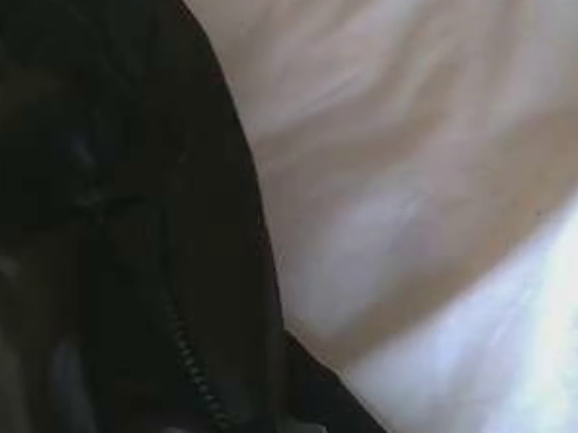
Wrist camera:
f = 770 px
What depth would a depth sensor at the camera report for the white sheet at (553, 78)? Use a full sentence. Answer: The estimated depth of the white sheet at (553, 78) from the camera is 33 cm.
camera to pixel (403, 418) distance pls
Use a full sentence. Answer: Looking through the camera, pixel (403, 418) is about 27 cm away.
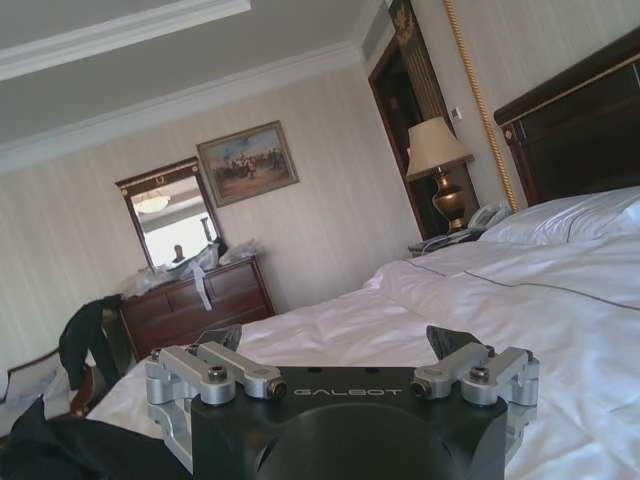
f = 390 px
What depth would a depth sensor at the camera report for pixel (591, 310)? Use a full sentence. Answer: The estimated depth of pixel (591, 310) from the camera is 60 cm.
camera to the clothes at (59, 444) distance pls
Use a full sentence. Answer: Looking through the camera, the clothes at (59, 444) is about 36 cm away.
